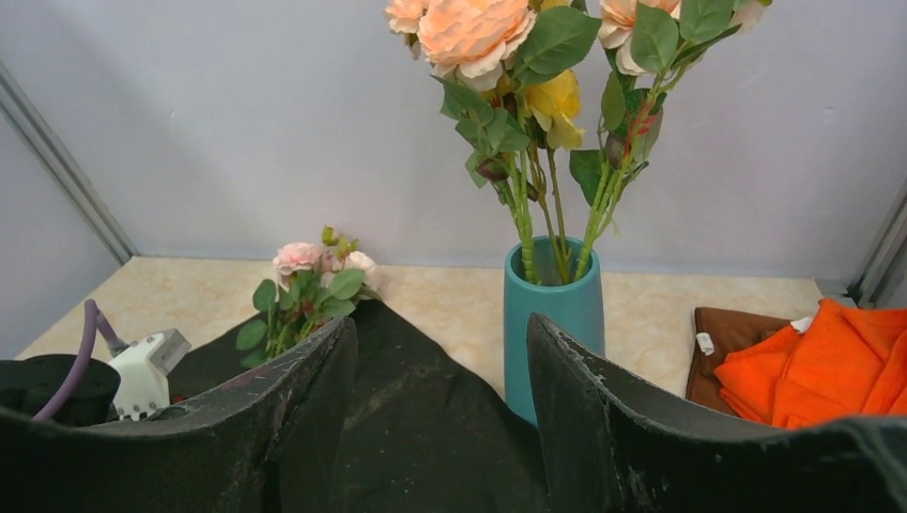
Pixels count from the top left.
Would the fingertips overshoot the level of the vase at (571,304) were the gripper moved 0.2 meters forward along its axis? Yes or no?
yes
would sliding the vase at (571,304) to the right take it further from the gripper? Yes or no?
yes
